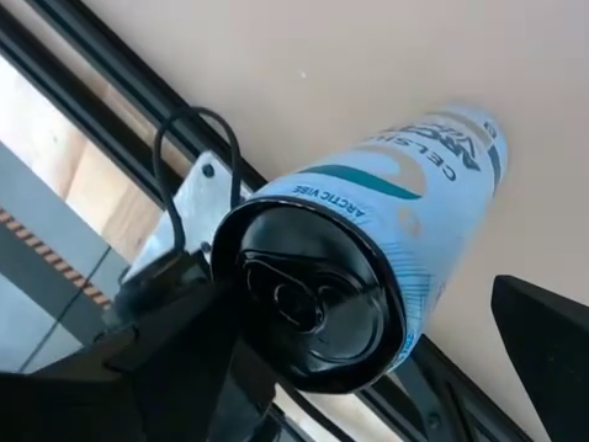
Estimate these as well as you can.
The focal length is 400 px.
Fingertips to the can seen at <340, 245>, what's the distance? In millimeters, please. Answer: 30
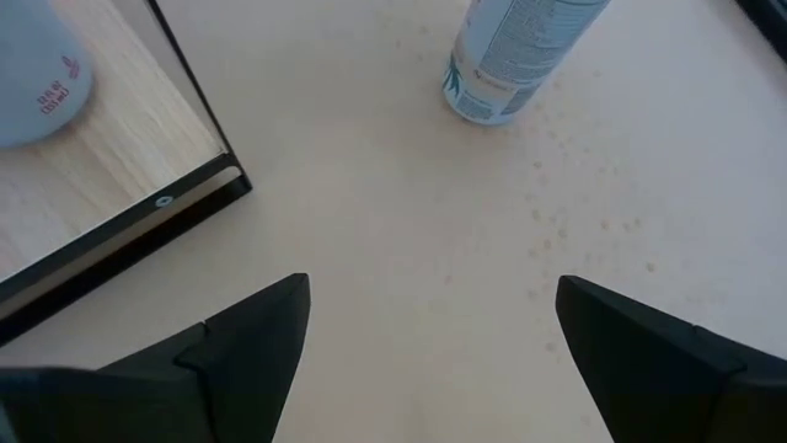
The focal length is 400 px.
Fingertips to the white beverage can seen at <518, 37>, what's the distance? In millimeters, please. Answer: 131
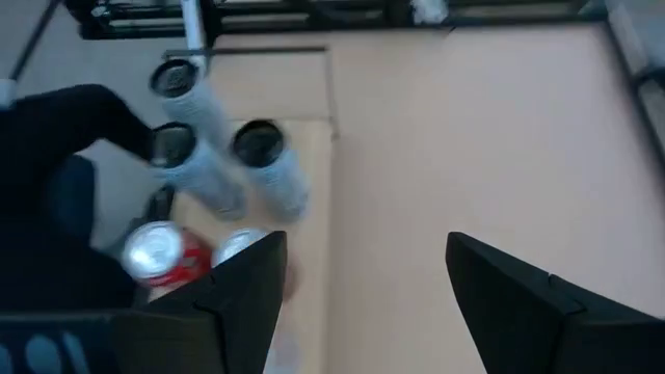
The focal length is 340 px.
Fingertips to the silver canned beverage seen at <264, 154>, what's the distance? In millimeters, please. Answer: 217
